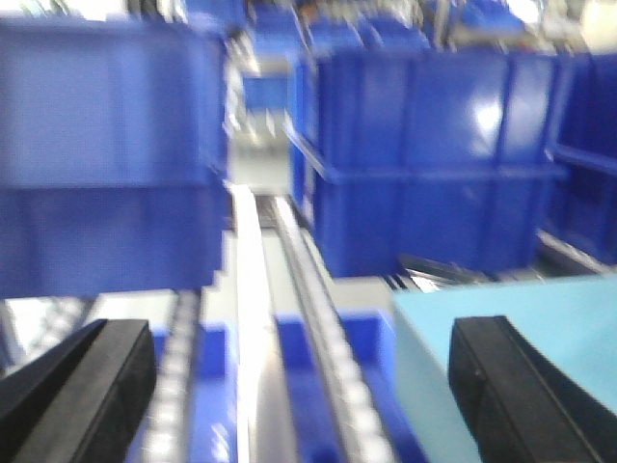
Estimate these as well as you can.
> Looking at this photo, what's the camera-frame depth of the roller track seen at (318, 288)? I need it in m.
~0.63 metres
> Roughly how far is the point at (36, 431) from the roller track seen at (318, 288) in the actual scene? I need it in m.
~0.56 metres
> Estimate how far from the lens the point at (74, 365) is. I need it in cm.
~10 centimetres
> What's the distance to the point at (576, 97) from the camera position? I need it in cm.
~82 centimetres
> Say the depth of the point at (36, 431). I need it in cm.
~8 centimetres
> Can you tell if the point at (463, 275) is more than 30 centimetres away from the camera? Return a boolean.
True
